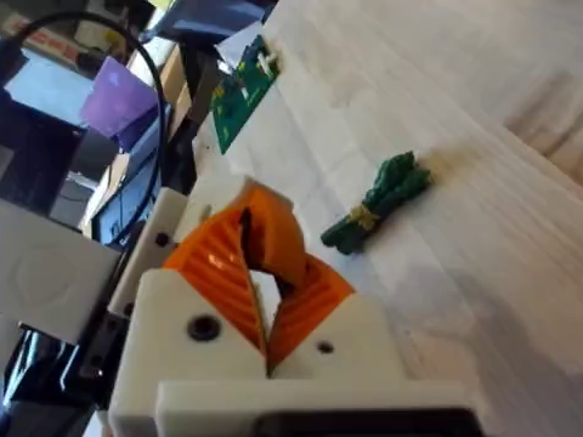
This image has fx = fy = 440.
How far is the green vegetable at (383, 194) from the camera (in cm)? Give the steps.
Actual size: about 9.8 cm
Endpoints: (329, 246), (418, 162)
Apparent size = sqrt((418 - 329)^2 + (246 - 162)^2) = 122 px
Depth = focal length * actual size / apparent size = 440 * 9.8 / 122 = 35.3 cm
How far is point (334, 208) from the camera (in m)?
0.424
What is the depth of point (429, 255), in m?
0.314
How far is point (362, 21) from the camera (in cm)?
50.2
